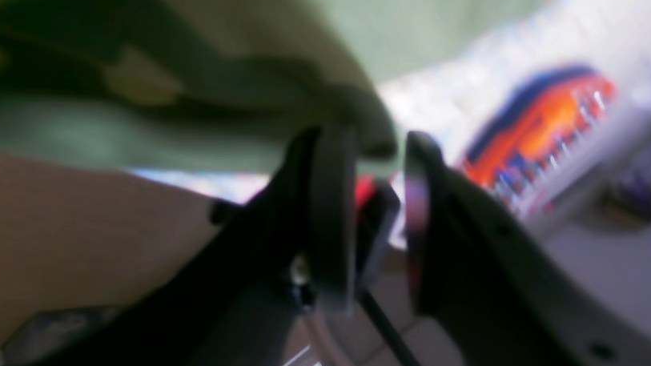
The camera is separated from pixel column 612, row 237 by 1489 millimetres.
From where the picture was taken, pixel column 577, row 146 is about 529 millimetres away.
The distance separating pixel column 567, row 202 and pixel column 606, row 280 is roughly 763 millimetres.
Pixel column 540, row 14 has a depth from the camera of 213 millimetres.
